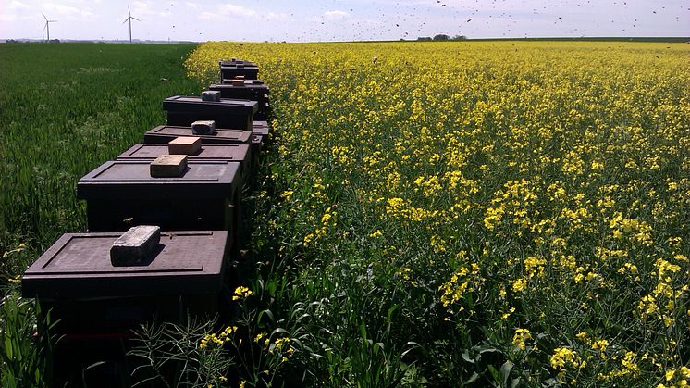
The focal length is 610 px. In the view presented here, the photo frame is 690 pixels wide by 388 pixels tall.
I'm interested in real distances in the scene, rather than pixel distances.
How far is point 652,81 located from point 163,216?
1370 cm

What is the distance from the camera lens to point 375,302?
11.3ft

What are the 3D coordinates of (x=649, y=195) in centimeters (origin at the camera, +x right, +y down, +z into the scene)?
(229, 1, 460)

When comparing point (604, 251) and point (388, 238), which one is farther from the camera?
point (388, 238)

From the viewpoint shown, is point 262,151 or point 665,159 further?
point 262,151

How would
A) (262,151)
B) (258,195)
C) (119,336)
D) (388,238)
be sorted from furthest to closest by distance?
(262,151), (258,195), (388,238), (119,336)

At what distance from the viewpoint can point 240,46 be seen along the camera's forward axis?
29.5m

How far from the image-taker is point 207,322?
268 centimetres

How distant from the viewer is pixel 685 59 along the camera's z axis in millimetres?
23672

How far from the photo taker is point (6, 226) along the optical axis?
16.7 ft

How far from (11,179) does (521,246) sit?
15.6 feet

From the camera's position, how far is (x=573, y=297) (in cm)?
340

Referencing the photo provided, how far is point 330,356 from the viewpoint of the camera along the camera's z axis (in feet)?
10.0

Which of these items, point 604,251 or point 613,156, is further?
point 613,156

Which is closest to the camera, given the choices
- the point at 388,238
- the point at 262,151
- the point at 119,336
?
the point at 119,336

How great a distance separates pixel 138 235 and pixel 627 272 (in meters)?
2.38

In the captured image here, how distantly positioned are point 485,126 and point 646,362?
5325 mm

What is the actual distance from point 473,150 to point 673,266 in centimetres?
404

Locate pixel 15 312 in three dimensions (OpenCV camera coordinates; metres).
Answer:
(-1.66, 0.60, 3.08)

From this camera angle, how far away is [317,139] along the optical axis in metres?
7.47

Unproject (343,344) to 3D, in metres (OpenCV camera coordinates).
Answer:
(-0.01, 0.80, 3.23)

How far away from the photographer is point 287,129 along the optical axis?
29.9 feet

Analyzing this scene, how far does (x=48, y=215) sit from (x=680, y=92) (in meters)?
12.5
